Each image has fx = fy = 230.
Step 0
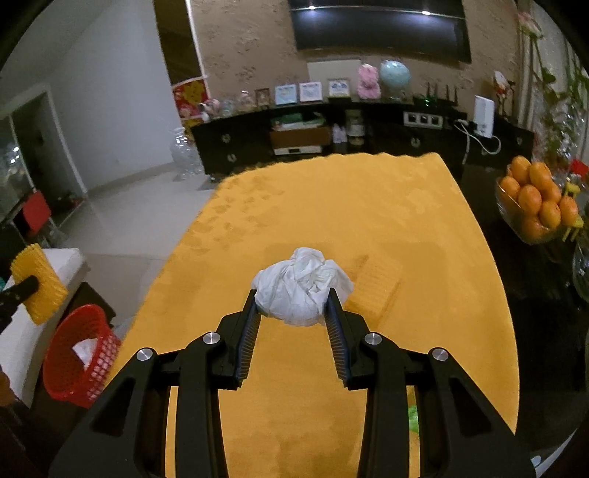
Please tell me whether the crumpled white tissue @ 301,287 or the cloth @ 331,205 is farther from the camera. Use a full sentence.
Checking the crumpled white tissue @ 301,287 against the cloth @ 331,205, the farther from the camera turns out to be the cloth.
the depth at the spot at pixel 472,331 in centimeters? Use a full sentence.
The range from the camera to the spot at pixel 472,331 is 17.6 cm.
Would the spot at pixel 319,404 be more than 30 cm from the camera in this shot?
No.
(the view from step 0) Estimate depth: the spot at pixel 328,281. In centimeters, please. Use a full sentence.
Measured from the camera, the spot at pixel 328,281 is 11.7 cm away.
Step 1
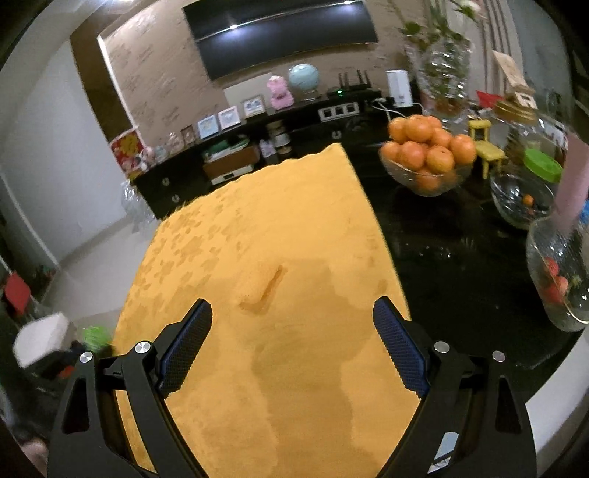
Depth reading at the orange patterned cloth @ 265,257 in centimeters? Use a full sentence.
Along the camera's viewing axis, the orange patterned cloth @ 265,257 is 35.6 cm out.
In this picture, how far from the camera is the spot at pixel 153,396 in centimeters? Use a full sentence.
From the lens, the spot at pixel 153,396 is about 4.7 cm away.
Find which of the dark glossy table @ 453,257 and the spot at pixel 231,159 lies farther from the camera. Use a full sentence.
In this photo, of the dark glossy table @ 453,257 and the spot at pixel 231,159, the more distant one is the spot at pixel 231,159.
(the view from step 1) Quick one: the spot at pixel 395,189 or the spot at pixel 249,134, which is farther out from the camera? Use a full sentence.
Of the pair the spot at pixel 249,134 and the spot at pixel 395,189, the one farther out is the spot at pixel 249,134.
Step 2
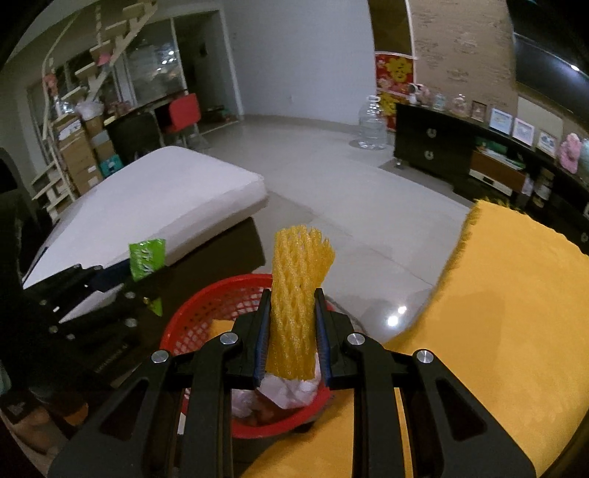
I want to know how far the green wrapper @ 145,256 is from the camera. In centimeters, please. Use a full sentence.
Measured from the camera, the green wrapper @ 145,256 is 15.2 cm away.
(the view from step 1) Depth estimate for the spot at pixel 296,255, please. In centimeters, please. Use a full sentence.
The range from the camera to the spot at pixel 296,255 is 34.0 cm.
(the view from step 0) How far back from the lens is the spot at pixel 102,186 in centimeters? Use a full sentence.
In camera coordinates, the spot at pixel 102,186 has a depth of 234.1 cm.
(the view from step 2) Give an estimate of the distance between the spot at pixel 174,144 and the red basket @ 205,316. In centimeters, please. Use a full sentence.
Measured point to point, the spot at pixel 174,144 and the red basket @ 205,316 are 258.3 cm apart.
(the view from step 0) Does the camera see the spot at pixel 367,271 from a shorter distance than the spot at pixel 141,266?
Yes.
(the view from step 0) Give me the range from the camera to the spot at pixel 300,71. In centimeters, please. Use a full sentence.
The estimated depth of the spot at pixel 300,71 from the camera is 127.8 cm.
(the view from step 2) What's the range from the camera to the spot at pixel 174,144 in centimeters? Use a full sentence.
In camera coordinates, the spot at pixel 174,144 has a depth of 218.9 cm.
